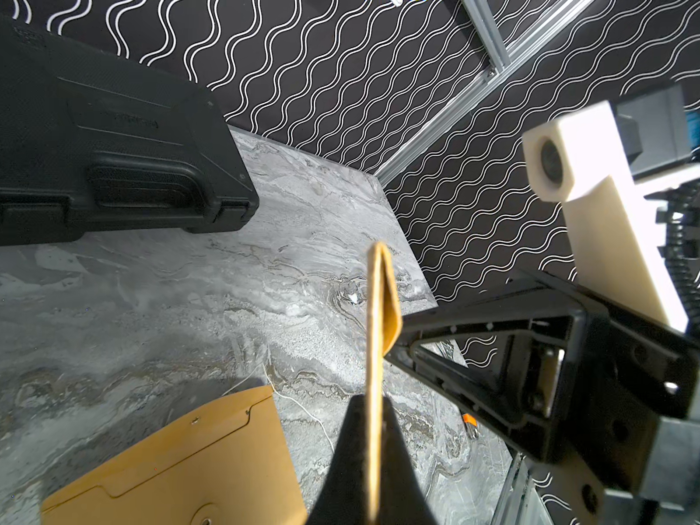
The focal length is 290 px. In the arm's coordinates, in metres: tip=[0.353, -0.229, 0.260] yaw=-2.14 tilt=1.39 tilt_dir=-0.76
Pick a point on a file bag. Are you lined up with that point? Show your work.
File bag: at (375, 327)
Spot straight below the gripper: (131, 513)
Gap right in the picture ≈ -0.022 m (measured parallel to the ground, though from here the point appears right of the landing spot)
Gap up in the picture ≈ 0.010 m
Picture right, in the arm's axes = (cos(yaw), sin(yaw)) = (cos(-2.14), sin(-2.14)) = (-0.539, -0.842)
Picture up, in the arm's axes = (-sin(yaw), cos(yaw)) = (0.842, -0.539)
Move = gap right * picture right + gap up * picture up = -0.022 * (-0.539, -0.842) + 0.010 * (0.842, -0.539) = (0.020, 0.013) m
New position = tip + move = (0.353, -0.229) + (0.020, 0.013) = (0.373, -0.216) m
Length of the move = sqrt(0.020^2 + 0.013^2) = 0.024 m
Lined up (within 0.02 m)? 0.024 >= 0.02, so no
